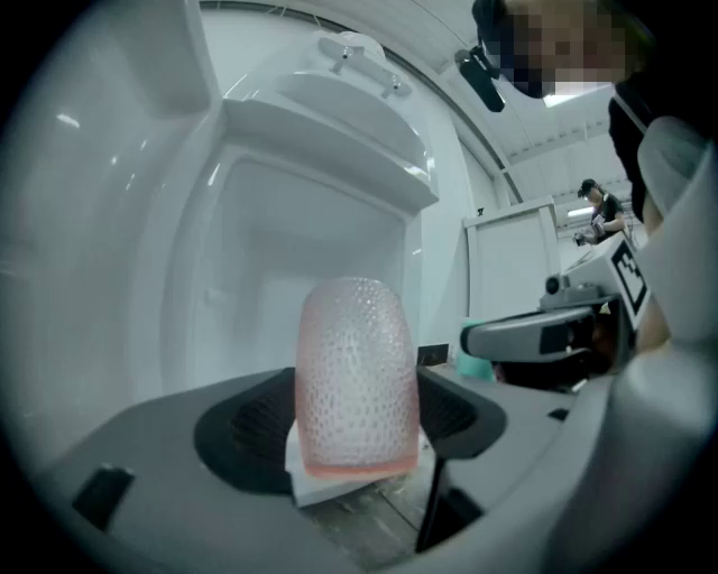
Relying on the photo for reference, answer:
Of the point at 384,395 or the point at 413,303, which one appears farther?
the point at 413,303

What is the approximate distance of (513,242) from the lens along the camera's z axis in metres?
0.676

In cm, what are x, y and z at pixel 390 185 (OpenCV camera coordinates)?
(4.3, -13.7, 20.4)

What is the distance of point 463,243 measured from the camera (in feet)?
2.823

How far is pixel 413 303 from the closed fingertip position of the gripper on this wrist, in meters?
0.148

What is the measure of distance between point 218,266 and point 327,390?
163 mm

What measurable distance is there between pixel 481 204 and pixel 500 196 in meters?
1.197

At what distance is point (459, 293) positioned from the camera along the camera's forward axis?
2.579 feet

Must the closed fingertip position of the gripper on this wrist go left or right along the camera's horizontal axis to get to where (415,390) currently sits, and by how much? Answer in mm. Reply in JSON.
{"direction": "right", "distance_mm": 21}

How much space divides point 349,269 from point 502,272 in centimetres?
85.0

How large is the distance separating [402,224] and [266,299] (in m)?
0.255

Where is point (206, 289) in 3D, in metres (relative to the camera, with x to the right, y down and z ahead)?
(-0.143, 0.002, 0.129)

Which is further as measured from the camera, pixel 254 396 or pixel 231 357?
pixel 231 357

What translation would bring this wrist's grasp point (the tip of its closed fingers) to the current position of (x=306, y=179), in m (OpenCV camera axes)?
(-0.067, -0.177, 0.061)

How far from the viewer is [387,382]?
6.9 cm

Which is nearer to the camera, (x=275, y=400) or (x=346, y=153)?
(x=275, y=400)

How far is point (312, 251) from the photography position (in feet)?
1.062

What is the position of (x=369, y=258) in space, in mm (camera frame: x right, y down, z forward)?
(22, -57, 322)

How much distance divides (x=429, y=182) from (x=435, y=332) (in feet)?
2.020

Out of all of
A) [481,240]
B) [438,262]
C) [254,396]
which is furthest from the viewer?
[481,240]

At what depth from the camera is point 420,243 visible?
9.86 inches

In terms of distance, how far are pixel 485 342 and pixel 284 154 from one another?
25.1 centimetres

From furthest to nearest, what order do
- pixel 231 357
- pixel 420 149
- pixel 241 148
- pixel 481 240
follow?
pixel 481 240 > pixel 231 357 > pixel 420 149 > pixel 241 148

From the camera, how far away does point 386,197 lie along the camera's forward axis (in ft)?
0.702

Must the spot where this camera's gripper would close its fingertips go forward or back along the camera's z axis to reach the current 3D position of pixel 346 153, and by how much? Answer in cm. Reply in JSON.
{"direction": "forward", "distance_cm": 4.9}

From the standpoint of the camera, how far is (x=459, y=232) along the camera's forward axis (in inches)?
33.22

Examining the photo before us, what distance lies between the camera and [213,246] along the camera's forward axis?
0.128 m
